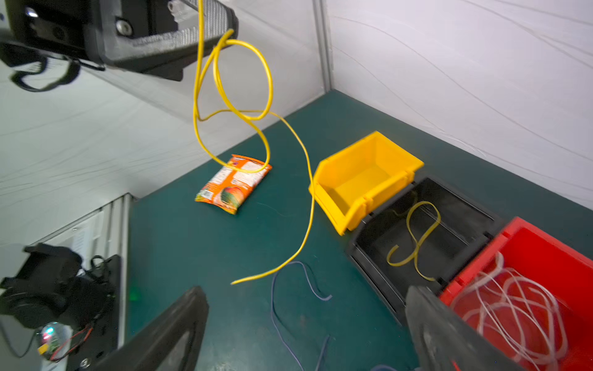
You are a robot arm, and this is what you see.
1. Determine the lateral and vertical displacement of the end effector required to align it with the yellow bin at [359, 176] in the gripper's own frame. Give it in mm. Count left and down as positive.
-120, 112
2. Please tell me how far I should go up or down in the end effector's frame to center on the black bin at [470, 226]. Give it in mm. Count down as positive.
124
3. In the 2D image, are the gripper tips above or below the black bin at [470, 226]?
below
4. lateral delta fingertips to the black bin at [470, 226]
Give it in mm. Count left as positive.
-267
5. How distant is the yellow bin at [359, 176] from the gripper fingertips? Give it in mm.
392
